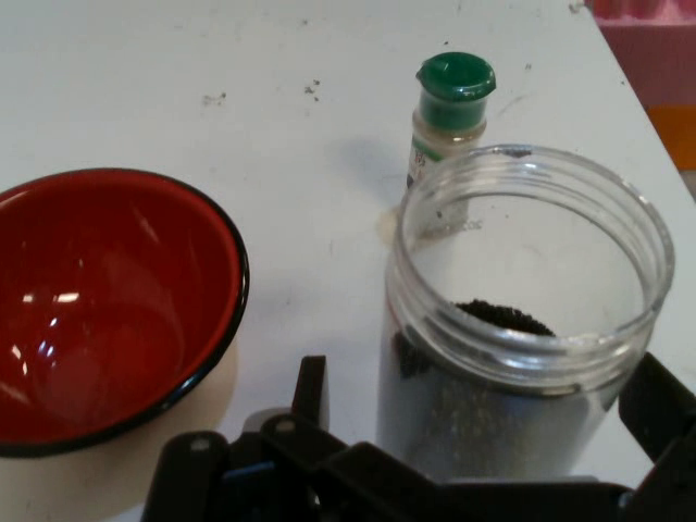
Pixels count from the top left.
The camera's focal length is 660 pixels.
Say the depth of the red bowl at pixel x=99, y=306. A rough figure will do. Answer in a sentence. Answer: The range from the camera to the red bowl at pixel x=99, y=306 is 36 centimeters.
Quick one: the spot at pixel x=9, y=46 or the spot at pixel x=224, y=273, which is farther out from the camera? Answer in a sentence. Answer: Between the spot at pixel x=224, y=273 and the spot at pixel x=9, y=46, the object deeper in the scene is the spot at pixel x=9, y=46.
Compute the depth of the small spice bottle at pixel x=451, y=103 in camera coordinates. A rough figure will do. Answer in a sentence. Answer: The estimated depth of the small spice bottle at pixel x=451, y=103 from the camera is 32 centimeters.
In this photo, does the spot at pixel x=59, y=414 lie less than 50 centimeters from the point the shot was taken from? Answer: Yes.
